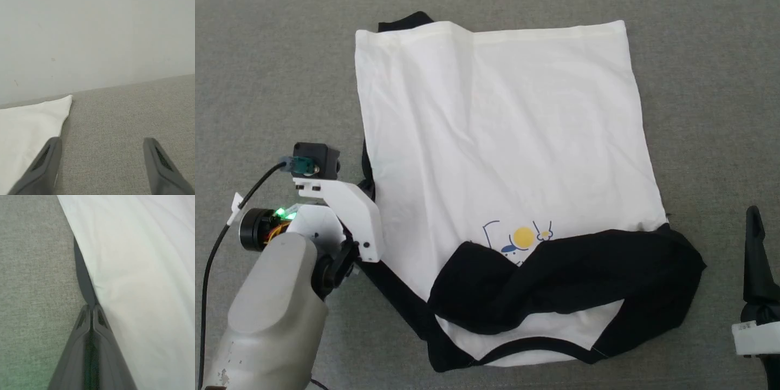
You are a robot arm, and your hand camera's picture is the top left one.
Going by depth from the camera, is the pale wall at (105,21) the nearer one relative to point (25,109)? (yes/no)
No.
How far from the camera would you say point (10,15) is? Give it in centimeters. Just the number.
53.1
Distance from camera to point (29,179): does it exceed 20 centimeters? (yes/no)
No.
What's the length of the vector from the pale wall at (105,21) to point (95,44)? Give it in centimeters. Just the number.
6.1
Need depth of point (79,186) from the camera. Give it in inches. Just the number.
8.7
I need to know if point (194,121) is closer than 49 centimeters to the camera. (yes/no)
Yes.
